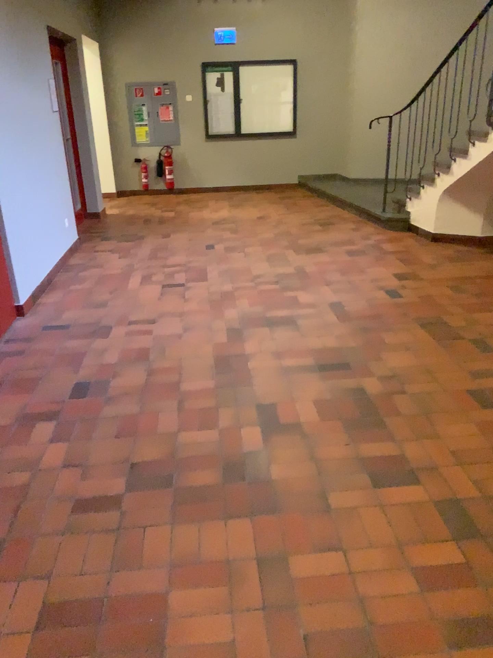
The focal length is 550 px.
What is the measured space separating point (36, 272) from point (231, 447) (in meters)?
2.70

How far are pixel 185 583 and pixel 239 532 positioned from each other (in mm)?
289

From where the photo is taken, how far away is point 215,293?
449cm

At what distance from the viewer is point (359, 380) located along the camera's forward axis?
3.05m

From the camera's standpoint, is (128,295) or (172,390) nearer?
(172,390)

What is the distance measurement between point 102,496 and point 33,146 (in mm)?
3426

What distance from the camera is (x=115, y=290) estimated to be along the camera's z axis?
15.1 feet

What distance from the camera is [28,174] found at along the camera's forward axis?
14.3 ft

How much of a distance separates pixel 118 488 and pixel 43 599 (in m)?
0.55

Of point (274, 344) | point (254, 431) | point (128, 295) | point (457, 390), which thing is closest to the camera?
point (254, 431)

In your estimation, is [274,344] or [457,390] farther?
[274,344]

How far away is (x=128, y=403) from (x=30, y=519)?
2.89 feet

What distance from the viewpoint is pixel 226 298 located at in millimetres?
4371

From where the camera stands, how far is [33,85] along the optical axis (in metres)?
4.68

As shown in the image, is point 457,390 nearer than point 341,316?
Yes

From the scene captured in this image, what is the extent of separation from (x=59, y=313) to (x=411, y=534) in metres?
3.07

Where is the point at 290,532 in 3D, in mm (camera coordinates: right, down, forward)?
(165, 774, 2010)

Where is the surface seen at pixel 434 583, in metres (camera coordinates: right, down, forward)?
(0.61, 0.85, 1.78)

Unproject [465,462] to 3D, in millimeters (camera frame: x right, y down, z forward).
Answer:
(942, 604, 2342)

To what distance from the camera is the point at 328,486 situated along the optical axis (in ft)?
7.35

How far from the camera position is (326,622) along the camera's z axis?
1.67m

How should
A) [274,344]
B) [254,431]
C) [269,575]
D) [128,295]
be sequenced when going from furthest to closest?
[128,295] → [274,344] → [254,431] → [269,575]

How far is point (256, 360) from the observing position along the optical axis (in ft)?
11.0
